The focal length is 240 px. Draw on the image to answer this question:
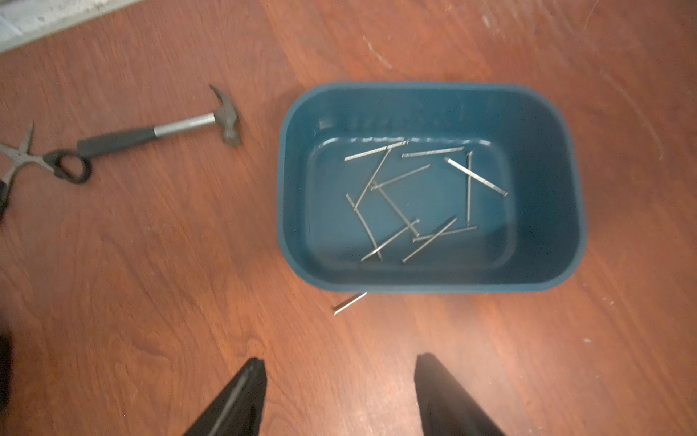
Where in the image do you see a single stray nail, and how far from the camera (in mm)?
(350, 302), 245 mm

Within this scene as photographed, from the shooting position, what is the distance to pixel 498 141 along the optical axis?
0.265m

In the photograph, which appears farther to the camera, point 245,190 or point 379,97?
point 245,190

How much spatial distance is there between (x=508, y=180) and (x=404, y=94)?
14.5 centimetres

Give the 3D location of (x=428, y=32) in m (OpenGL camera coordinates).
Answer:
(0.102, 0.213, -0.293)

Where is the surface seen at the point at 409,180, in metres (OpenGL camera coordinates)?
(0.070, 0.041, -0.261)

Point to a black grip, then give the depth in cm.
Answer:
[151, 132], 26.3 cm

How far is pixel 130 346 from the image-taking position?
0.238 metres

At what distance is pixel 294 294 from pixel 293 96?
207mm

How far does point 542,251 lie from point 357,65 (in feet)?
0.868

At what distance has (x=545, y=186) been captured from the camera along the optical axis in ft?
0.741

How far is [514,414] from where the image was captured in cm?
23.0

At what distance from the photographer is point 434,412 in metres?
0.076

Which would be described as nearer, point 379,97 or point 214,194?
point 379,97

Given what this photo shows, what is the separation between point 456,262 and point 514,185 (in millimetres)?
102

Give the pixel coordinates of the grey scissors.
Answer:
(23,154)

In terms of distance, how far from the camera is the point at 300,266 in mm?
192

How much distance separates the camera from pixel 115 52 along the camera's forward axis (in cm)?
29.1

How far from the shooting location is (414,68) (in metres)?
0.285

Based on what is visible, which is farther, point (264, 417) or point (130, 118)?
point (130, 118)
